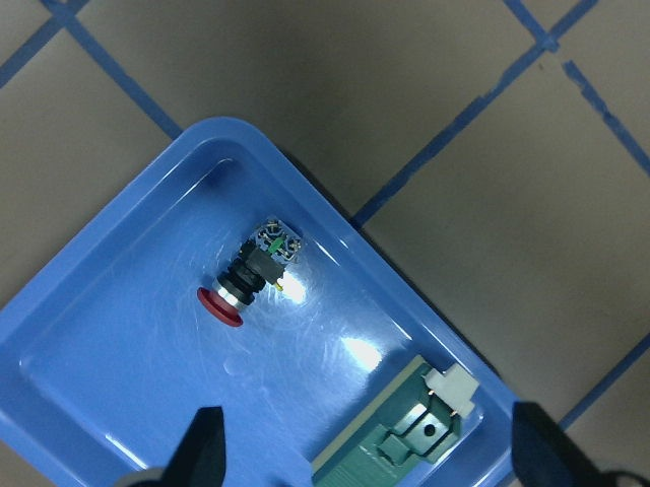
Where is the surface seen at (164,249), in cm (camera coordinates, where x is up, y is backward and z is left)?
(-0.2, -30.9, 10.8)

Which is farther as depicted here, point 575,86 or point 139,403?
point 575,86

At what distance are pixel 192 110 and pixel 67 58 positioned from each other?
8.1cm

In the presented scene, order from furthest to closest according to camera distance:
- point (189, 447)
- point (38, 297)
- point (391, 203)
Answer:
point (391, 203)
point (38, 297)
point (189, 447)

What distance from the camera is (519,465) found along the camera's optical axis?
0.140 m

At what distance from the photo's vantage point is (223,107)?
308 mm

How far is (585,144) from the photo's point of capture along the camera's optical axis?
348 millimetres

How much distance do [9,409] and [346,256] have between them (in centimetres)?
22.5

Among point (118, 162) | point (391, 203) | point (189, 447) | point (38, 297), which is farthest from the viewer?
point (391, 203)

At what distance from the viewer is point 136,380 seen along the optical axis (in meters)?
0.313

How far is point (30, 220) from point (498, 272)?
0.318 meters

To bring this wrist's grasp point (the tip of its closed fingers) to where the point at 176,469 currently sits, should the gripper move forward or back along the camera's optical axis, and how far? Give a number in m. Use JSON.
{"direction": "back", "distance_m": 0.048}

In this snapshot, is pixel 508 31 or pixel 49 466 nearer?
pixel 49 466

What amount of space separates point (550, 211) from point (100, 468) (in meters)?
0.356

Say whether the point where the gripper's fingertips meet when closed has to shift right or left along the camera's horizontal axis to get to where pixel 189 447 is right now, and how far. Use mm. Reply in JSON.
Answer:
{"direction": "left", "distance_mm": 48}

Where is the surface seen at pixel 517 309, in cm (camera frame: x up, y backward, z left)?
(-4.8, -35.0, -14.1)

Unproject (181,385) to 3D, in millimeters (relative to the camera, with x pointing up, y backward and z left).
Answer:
(-94, -317, 99)

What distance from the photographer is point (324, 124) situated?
31.9 cm

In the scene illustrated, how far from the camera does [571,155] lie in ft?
1.138

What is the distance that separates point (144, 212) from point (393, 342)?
0.189 meters

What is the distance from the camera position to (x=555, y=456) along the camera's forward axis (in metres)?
0.115

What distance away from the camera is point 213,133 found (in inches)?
11.12

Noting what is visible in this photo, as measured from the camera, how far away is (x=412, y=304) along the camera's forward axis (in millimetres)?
313

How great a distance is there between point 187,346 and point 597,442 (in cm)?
32.3

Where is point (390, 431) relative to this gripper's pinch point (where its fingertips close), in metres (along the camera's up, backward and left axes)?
(-0.067, -0.153, -0.029)

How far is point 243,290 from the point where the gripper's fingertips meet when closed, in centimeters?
14.8

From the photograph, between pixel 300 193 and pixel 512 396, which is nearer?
pixel 300 193
